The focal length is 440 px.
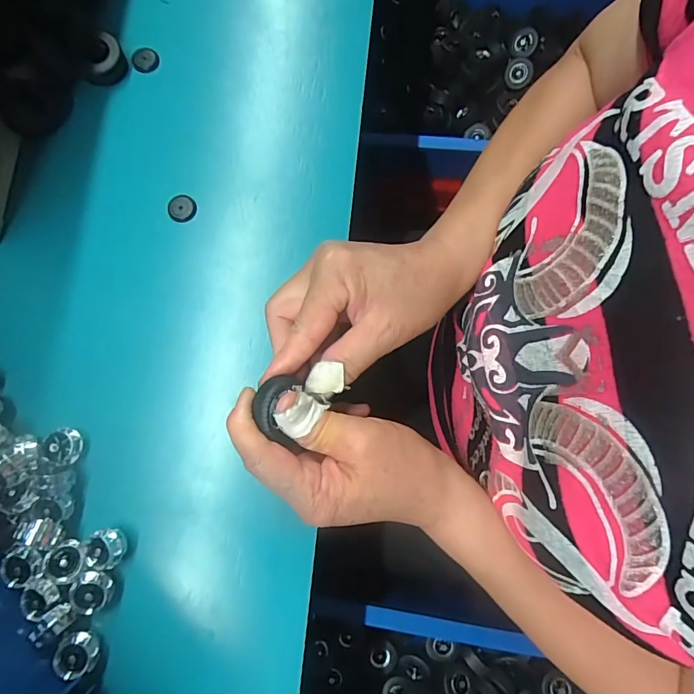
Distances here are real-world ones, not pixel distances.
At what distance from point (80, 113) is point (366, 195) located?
404 mm

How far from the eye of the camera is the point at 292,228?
12.98 inches

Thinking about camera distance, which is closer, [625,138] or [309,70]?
[625,138]

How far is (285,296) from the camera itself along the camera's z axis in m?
0.258

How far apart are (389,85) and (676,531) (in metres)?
0.621

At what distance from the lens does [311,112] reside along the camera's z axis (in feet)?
1.148

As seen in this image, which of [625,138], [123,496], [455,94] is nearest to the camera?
[625,138]

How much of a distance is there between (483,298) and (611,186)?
0.089 metres

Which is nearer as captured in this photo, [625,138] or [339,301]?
[625,138]

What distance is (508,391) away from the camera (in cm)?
24.5

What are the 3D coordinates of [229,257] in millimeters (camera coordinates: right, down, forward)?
(-89, -67, 327)

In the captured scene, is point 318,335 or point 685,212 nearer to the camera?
point 685,212

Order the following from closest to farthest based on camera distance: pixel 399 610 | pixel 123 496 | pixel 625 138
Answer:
pixel 625 138 → pixel 123 496 → pixel 399 610

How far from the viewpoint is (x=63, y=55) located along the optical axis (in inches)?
13.80

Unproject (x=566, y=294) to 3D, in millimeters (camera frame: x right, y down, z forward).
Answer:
(102, -24, 203)

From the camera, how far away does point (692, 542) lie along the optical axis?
15.3cm

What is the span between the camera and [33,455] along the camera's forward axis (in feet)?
0.941

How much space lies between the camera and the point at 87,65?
1.165 feet

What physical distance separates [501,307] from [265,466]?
0.155 metres

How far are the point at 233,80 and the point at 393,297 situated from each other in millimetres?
264

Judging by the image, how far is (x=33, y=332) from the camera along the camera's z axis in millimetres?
324

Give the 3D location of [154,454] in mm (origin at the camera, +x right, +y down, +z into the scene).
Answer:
(-133, 74, 301)

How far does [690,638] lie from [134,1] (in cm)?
55.3
